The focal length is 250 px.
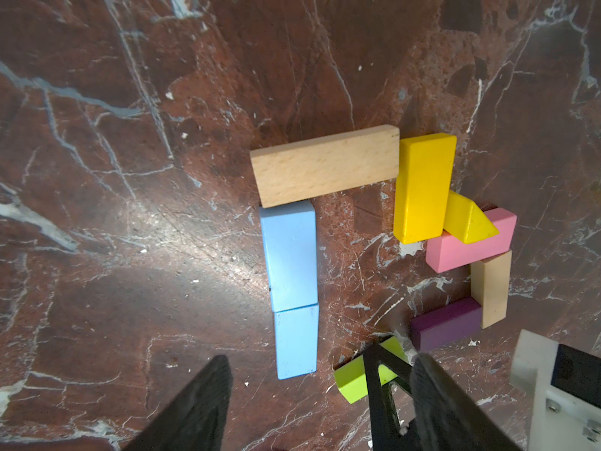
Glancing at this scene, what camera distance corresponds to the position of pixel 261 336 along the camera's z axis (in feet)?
0.607

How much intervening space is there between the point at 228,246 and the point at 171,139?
0.058 meters

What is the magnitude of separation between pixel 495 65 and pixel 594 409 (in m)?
0.186

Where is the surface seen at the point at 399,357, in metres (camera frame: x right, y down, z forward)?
(0.084, 0.104, 0.207)

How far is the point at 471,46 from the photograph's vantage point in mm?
127

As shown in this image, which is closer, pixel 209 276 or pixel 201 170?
pixel 201 170

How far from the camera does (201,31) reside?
107mm

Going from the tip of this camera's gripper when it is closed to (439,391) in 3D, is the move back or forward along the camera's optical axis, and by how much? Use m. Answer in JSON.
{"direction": "back", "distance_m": 0.024}

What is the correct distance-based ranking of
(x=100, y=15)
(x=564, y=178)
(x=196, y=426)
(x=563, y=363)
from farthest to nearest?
(x=564, y=178), (x=563, y=363), (x=100, y=15), (x=196, y=426)

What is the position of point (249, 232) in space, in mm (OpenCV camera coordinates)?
(-29, 4, 149)

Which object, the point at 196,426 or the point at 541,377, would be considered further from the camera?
the point at 541,377

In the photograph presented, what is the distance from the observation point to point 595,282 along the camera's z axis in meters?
0.250

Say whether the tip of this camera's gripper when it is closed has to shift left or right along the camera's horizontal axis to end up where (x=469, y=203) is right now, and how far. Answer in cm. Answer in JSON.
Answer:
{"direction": "right", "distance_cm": 8.9}

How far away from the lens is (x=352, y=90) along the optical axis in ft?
0.415

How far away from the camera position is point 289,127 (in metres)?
0.129

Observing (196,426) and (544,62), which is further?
(544,62)

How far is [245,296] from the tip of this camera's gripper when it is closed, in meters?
0.085

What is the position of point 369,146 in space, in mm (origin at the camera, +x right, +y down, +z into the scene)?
(36, -37, 126)

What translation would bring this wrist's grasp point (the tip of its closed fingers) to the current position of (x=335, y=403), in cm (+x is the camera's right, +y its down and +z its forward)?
(2.6, 10.9, 14.5)

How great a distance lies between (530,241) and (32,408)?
37.6 cm

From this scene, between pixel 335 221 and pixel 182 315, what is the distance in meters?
0.110

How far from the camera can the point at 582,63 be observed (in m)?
0.142

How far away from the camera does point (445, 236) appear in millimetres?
160

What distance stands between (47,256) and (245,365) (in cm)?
13.2

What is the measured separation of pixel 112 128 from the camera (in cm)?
11.7

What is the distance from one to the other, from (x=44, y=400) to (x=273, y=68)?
22.9 cm

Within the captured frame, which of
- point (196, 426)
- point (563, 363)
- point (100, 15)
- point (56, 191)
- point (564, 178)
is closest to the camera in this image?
point (196, 426)
